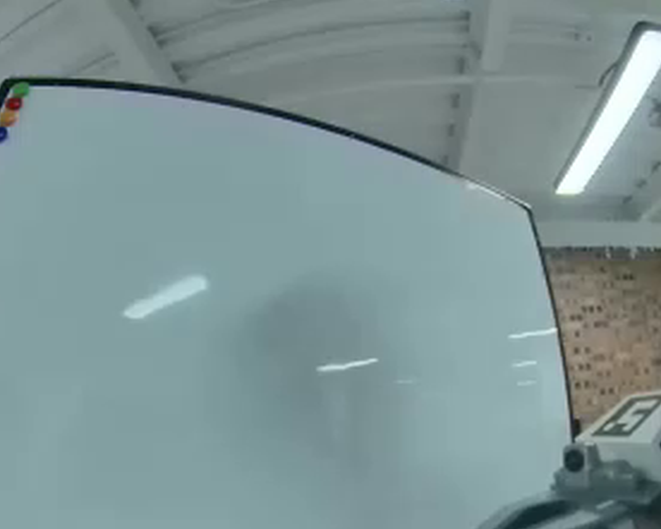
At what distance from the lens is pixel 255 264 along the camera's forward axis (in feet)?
1.649

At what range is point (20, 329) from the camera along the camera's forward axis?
33.7 centimetres

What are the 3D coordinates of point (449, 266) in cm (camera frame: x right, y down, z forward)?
(21.5, -0.1, 67.2)

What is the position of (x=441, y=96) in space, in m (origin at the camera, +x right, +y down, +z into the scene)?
(0.631, -0.965, 2.099)

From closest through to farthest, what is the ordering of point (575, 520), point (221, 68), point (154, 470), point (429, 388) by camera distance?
point (575, 520), point (154, 470), point (429, 388), point (221, 68)

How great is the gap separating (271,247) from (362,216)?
17.7cm

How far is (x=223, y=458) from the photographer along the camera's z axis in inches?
14.73

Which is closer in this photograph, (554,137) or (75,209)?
(75,209)

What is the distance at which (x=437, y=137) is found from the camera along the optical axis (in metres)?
2.396

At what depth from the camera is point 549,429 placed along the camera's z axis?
642 millimetres

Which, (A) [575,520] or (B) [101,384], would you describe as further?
(B) [101,384]

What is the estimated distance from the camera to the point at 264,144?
0.597 meters

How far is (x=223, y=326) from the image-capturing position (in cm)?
44.7

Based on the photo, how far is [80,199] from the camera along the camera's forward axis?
0.435 meters

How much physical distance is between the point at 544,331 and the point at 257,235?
0.629 m

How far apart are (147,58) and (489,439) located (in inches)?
75.66

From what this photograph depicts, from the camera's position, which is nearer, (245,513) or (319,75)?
(245,513)

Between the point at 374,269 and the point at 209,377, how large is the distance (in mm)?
311

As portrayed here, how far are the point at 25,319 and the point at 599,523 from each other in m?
0.558

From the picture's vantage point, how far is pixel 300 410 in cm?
44.4

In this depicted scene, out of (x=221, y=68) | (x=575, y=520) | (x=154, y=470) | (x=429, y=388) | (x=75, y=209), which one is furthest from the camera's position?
(x=221, y=68)

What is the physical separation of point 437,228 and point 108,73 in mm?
1826

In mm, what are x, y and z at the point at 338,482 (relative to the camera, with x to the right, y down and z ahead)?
(18, 285, 422)
